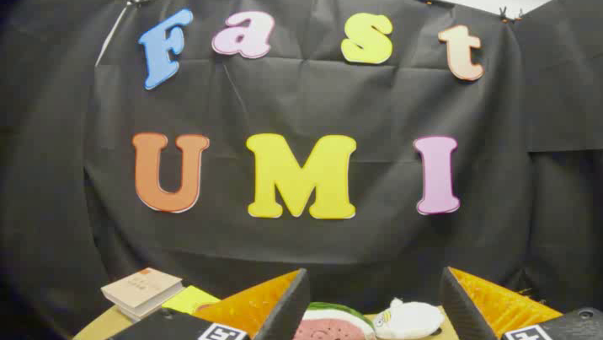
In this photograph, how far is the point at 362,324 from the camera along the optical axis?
58.5 centimetres

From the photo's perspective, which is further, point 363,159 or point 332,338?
point 363,159

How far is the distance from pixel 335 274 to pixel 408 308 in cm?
32.3

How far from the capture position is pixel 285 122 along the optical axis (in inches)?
35.70

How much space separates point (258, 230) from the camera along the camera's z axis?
0.885 m

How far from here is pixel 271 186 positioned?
89.6cm

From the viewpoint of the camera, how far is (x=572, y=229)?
1.985 ft

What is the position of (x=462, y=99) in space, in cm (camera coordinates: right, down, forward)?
(62.2, -32.0, 89.9)

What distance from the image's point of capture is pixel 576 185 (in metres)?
0.606

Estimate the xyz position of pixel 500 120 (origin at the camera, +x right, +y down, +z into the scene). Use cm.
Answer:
(79.8, -23.1, 87.1)

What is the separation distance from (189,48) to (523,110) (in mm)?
1457

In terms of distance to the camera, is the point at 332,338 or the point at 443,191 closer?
the point at 332,338

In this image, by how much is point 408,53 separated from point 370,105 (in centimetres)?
31.8

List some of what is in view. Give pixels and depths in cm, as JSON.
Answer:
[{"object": "white plush toy", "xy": [408, 320], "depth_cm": 55.2}, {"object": "watermelon-slice toy", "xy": [330, 329], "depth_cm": 56.9}]

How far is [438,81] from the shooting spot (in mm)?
902

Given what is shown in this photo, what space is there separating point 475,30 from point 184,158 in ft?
4.511

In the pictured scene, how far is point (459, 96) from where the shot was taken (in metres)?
0.907

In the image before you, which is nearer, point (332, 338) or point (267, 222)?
point (332, 338)
